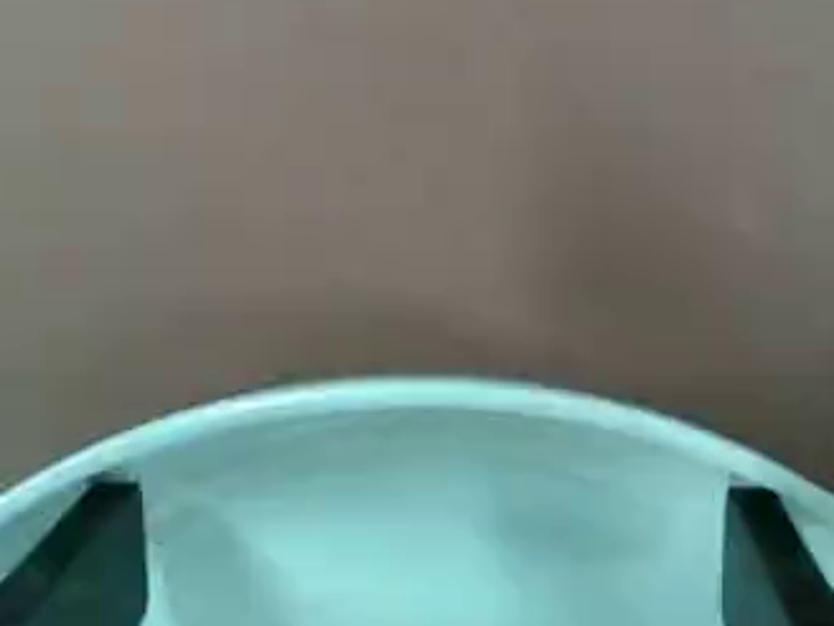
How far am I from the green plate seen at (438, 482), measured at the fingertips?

0.7 cm

